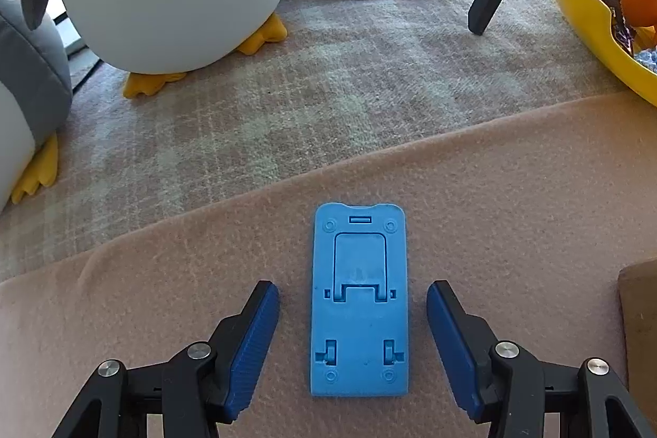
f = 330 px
how far away is the blue phone stand from the camera in this shot
The blue phone stand sits about 11.8 cm away.
What's the minimum gripper opening that fits around the blue phone stand?
Around 3.7 cm across.
